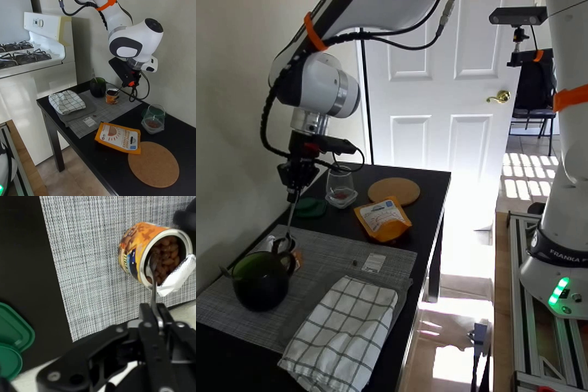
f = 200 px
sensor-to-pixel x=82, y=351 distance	101 millimetres
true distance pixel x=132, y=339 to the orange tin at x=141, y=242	137 millimetres
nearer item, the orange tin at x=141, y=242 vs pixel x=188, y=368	Pixel x=188, y=368
